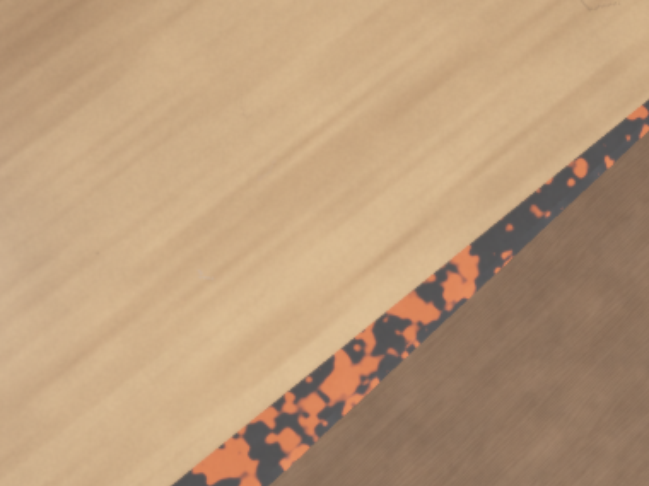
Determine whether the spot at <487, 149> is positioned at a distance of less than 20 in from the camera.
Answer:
Yep.
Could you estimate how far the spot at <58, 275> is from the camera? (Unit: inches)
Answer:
Around 7.8 in.
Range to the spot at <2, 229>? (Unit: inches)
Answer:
7.8 in or so.
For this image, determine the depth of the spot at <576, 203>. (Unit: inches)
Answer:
About 39.5 in from the camera.
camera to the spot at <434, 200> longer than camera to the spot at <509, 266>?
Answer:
Nope.
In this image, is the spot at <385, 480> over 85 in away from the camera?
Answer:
Nope.
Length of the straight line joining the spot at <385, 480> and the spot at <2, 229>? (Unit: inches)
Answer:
31.0 in or so.
